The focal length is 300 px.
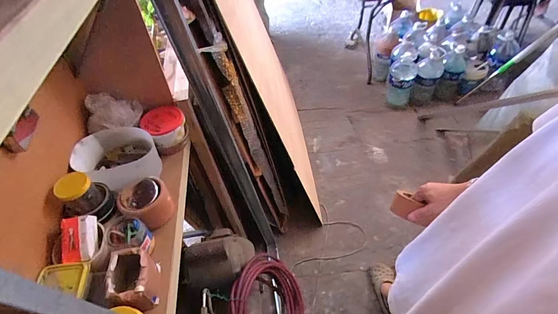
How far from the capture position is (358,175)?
1.78 m

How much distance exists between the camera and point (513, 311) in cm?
25.5

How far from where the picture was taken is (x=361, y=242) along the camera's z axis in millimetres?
1486

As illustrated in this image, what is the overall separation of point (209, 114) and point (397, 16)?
203.2 cm

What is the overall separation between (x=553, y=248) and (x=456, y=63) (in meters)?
2.16

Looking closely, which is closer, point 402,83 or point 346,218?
point 346,218

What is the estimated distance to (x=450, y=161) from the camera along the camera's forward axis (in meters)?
1.83

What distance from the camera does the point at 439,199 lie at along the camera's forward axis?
64.7 cm

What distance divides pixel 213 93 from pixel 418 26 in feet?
6.39

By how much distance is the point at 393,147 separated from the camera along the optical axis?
193.2 cm

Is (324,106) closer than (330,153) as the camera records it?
No

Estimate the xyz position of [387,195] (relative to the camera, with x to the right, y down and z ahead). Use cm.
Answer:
(59.9, 21.1, 166.8)

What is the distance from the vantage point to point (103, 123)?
711mm

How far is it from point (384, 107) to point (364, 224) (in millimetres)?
987

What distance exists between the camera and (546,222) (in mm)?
243

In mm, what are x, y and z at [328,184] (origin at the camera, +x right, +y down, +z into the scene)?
(284, 156, 1722)

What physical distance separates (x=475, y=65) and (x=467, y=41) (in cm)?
20.6

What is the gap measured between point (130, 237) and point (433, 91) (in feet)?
6.85

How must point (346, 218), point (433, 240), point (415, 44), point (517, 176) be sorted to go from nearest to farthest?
point (517, 176) → point (433, 240) → point (346, 218) → point (415, 44)

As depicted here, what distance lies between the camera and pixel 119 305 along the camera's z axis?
0.49 m

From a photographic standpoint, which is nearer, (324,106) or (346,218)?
(346,218)

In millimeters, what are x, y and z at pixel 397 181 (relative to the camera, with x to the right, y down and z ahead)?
(686, 140, 1755)

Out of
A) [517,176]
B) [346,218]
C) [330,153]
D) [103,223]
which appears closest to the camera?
[517,176]
